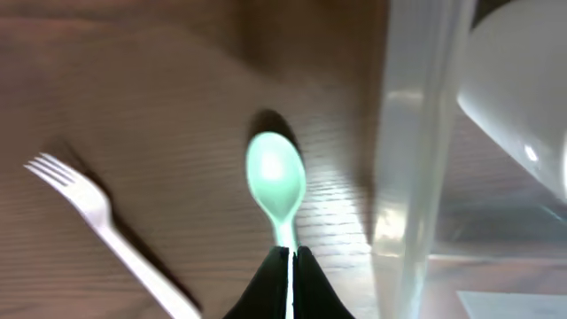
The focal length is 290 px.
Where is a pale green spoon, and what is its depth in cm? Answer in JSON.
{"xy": [275, 164], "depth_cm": 16.5}
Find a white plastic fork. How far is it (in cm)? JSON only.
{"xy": [81, 191], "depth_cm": 18.4}
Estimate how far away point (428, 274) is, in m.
0.193
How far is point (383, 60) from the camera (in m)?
0.146
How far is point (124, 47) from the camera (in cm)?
15.3
